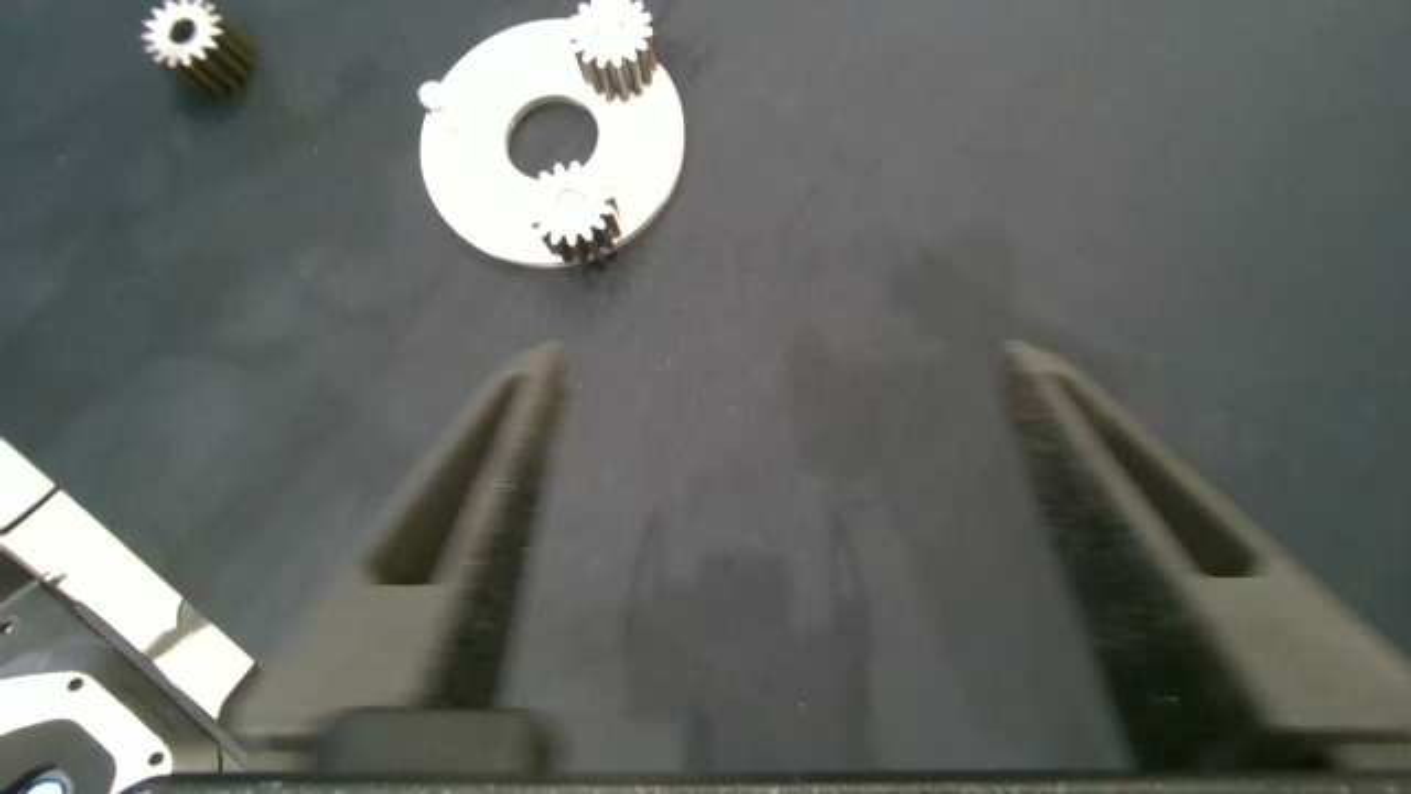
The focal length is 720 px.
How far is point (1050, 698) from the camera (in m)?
0.311
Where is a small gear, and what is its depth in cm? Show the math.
Location: (614, 40)
Endpoints: (574, 49), (653, 49)
Size in pixels = 653 - 574 = 79 px
True size ≈ 3.8 cm
Distance = focal length · true size / size in pixels = 720 · 3.8 / 79 = 34.6 cm
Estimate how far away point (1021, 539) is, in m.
0.325
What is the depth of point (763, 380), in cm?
34.5
